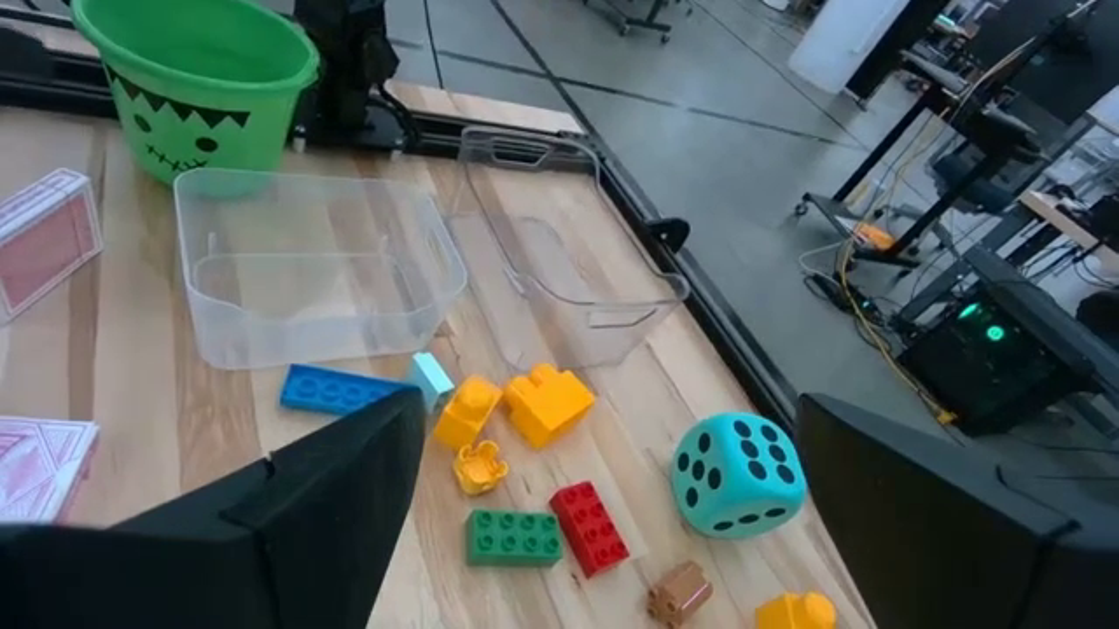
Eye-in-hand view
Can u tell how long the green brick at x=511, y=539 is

6.6 cm.

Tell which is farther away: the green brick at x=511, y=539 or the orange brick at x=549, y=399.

The farther one is the orange brick.

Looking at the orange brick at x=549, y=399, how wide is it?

6.7 cm wide.

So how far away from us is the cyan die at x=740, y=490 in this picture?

It's roughly 44.4 cm from the lens.

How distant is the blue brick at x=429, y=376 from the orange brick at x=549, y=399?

10.3 cm or so.

